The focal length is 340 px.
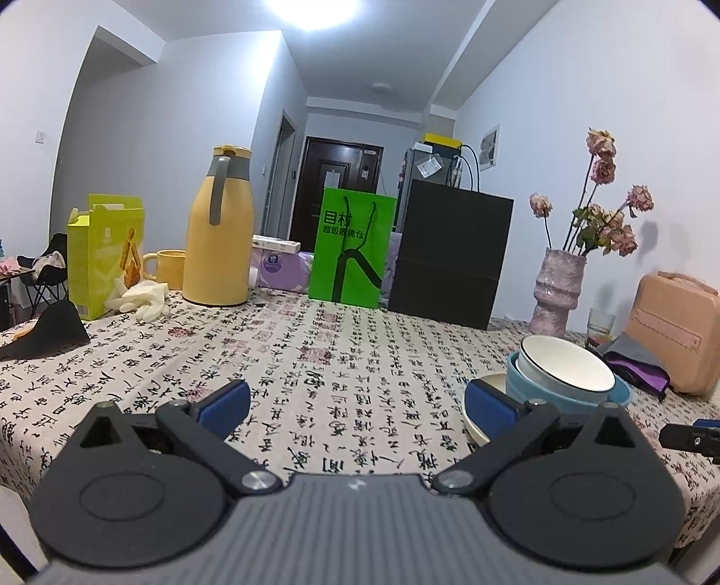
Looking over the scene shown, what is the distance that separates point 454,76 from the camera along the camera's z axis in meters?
2.814

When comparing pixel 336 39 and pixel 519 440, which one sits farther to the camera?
pixel 336 39

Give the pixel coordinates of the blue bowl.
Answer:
[566,396]

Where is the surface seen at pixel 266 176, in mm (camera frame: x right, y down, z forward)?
(-1046, -1402, 3555)

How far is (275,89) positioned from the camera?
2.997 m

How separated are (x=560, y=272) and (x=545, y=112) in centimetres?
140.6

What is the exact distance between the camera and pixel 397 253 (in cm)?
90.2

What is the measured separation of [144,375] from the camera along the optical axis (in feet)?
1.108

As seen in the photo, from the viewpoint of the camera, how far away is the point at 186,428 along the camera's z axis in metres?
0.078

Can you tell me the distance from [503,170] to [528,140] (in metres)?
0.408

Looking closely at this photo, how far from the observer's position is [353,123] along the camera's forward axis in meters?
4.894

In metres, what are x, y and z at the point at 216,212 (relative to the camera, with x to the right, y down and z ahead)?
(-0.265, -0.163, 0.575)

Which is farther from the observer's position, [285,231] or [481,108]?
[285,231]

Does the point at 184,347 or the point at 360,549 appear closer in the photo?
the point at 360,549

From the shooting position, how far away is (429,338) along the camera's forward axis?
68.7 centimetres

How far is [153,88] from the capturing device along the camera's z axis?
2575mm

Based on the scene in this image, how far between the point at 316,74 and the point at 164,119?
2.109 metres

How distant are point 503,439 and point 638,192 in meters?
0.978
